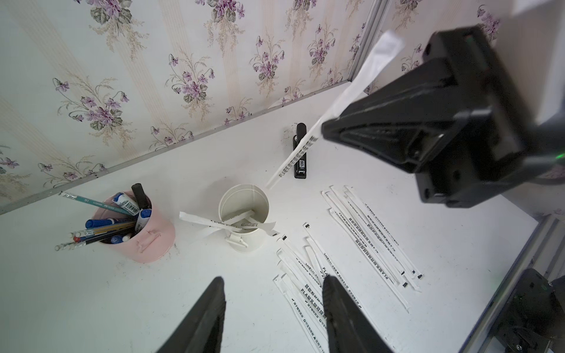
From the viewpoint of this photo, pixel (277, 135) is 627 millimetres away.
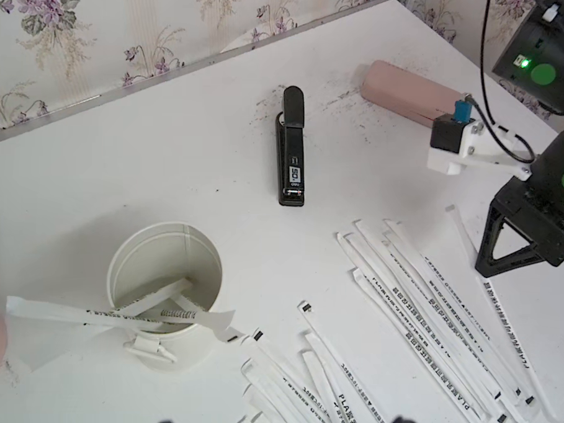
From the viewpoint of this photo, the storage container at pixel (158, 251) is 393 millimetres away.
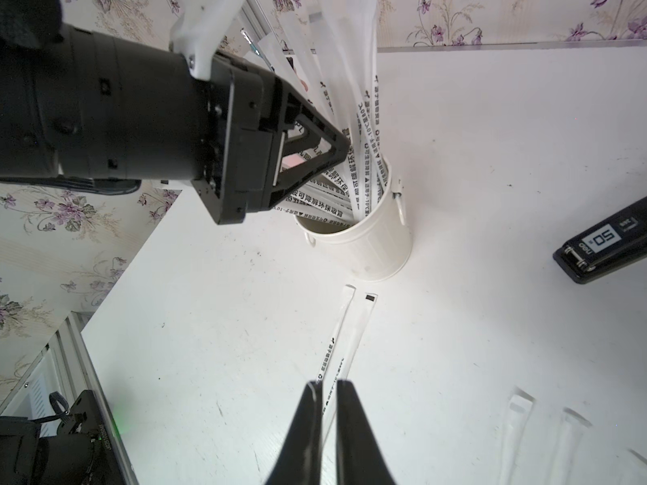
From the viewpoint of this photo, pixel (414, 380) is 260 millimetres away.
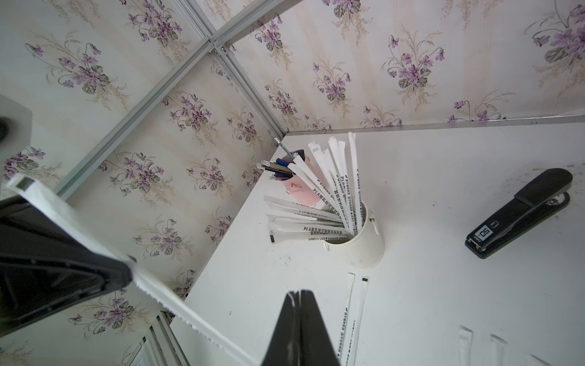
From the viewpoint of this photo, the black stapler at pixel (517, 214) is 291 millimetres away.
